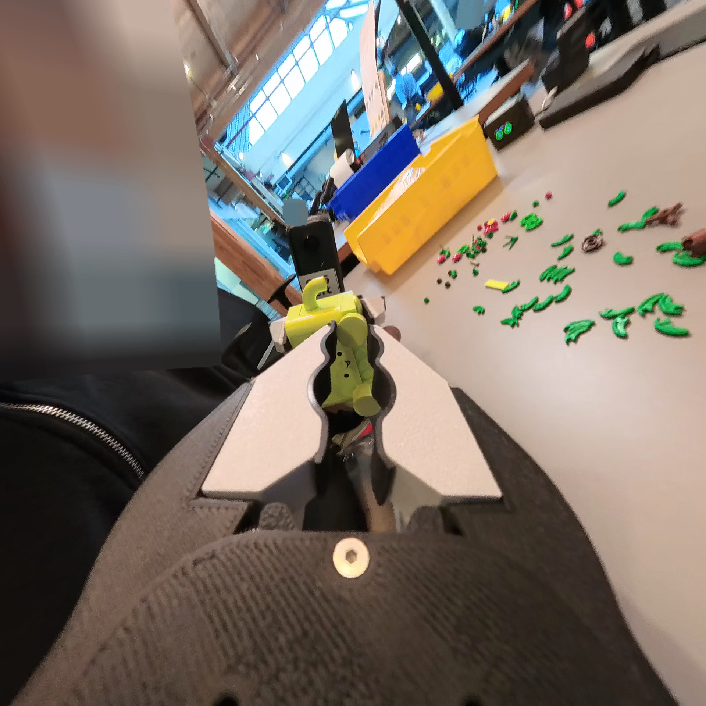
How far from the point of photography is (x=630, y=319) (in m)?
0.199

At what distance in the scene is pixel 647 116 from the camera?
339 millimetres

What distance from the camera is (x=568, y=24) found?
1.789 ft

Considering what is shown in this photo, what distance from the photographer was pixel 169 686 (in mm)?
38

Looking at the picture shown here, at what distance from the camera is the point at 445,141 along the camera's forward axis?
61.9cm

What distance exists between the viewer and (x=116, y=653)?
0.132ft

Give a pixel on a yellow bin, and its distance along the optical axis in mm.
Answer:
(424, 202), 539 mm

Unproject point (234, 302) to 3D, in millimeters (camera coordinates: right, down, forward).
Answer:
(-637, -273, 1586)

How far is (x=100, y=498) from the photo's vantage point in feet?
0.557

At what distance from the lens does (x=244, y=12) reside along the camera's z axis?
4385 millimetres

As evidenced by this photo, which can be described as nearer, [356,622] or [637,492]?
[356,622]

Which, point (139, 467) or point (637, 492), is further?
point (139, 467)

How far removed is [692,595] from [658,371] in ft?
0.358

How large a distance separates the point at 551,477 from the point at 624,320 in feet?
0.389

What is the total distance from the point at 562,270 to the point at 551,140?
36.7 cm

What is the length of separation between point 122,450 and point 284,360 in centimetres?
16.6

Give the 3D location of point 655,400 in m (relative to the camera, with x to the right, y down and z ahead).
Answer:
(0.164, 0.026, 0.161)

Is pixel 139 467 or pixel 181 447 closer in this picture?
pixel 181 447
